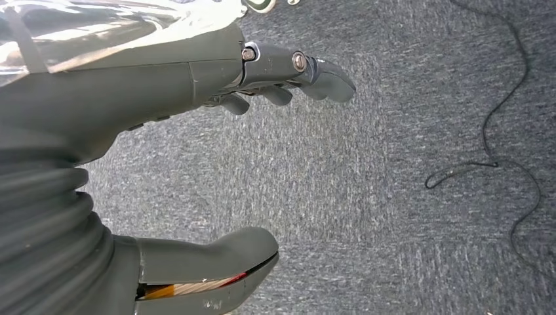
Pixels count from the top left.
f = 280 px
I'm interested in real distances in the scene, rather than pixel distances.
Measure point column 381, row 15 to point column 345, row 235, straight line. 0.586 m.
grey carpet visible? Yes.
